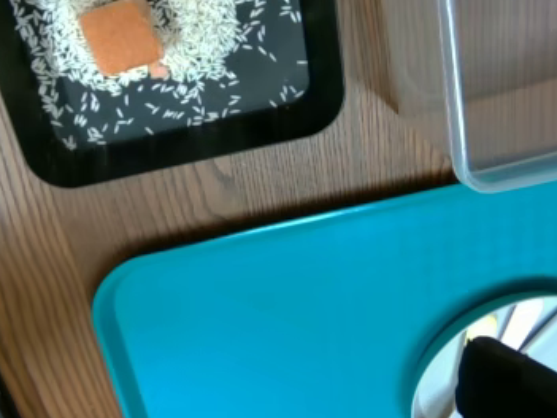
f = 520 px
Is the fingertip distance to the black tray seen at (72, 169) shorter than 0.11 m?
no
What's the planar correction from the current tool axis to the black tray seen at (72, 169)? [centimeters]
It's 9.0 cm to the left and 6.9 cm down.
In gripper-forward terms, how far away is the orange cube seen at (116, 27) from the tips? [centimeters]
About 21.7 cm along the axis.
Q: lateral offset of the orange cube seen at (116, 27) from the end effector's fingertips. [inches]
2.1 in to the left, more or less.
